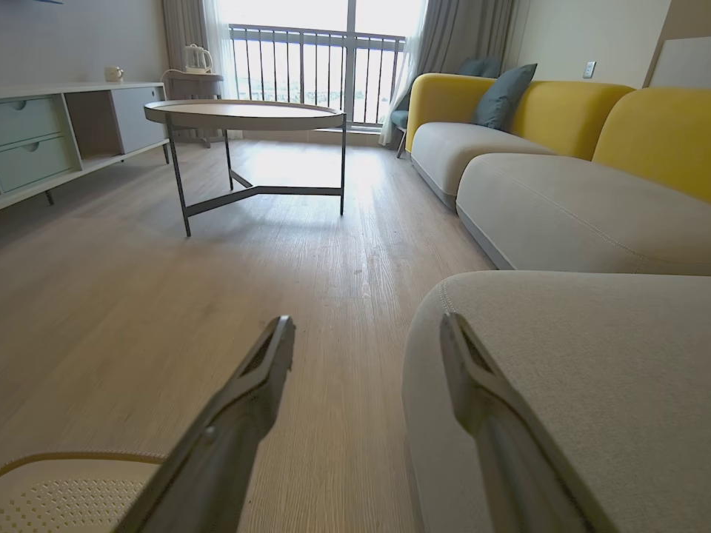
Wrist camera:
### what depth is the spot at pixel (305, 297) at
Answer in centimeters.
About 109.9 centimeters.

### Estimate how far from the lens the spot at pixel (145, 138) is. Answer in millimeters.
The camera is 2101 millimeters from the spot at pixel (145, 138).

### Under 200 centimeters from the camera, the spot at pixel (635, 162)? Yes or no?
yes

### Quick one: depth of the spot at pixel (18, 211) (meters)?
Approximately 1.655 meters.

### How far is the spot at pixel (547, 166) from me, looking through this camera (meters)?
1.225 meters from the camera.

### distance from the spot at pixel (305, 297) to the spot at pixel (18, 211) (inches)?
approx 60.3 inches

